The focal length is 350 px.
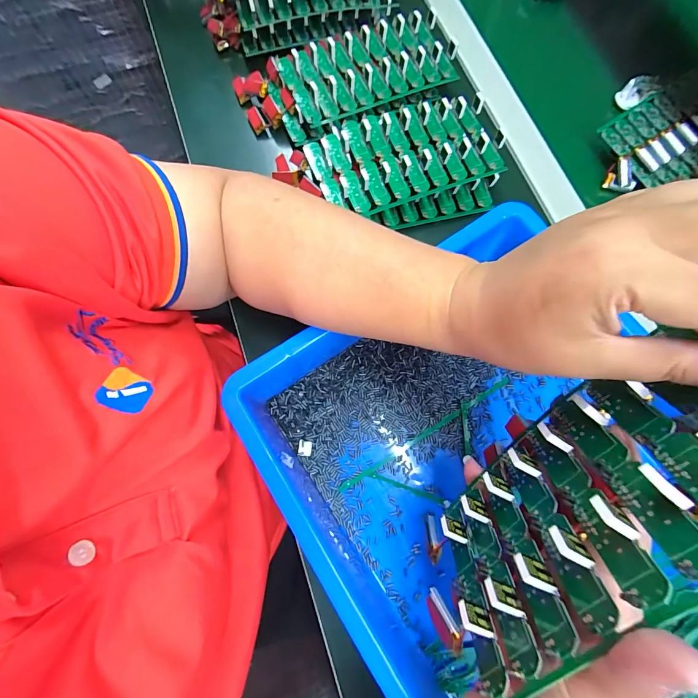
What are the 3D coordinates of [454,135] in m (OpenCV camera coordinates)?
(0.110, -0.223, 0.366)

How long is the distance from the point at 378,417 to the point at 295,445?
78 mm

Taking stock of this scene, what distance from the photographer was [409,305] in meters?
0.200

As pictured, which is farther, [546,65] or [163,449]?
[546,65]

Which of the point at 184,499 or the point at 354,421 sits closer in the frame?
the point at 184,499

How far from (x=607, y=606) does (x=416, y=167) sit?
0.353m

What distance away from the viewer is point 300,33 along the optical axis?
1.414ft

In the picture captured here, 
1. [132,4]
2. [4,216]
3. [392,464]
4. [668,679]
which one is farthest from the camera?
[132,4]

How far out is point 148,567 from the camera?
19.3 cm

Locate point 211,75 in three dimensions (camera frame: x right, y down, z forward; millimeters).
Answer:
(-186, -372, 478)

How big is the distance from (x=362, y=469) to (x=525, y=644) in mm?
169

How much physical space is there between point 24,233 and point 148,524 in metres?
0.159

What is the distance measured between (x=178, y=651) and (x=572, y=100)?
851 millimetres

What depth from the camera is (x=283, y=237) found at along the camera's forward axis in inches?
9.27

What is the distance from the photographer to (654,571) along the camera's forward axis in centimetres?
12.8

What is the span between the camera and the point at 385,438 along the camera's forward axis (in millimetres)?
316

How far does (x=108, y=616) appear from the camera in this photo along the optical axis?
174mm

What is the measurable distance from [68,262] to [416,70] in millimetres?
419

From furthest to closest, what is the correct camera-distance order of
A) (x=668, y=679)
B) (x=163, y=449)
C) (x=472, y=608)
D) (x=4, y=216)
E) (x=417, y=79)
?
1. (x=417, y=79)
2. (x=163, y=449)
3. (x=472, y=608)
4. (x=4, y=216)
5. (x=668, y=679)

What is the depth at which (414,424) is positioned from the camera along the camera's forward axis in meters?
0.318

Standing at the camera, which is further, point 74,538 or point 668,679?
point 74,538

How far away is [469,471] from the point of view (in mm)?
237

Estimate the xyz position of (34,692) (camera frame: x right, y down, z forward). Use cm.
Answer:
(-13.0, 14.2, 14.5)
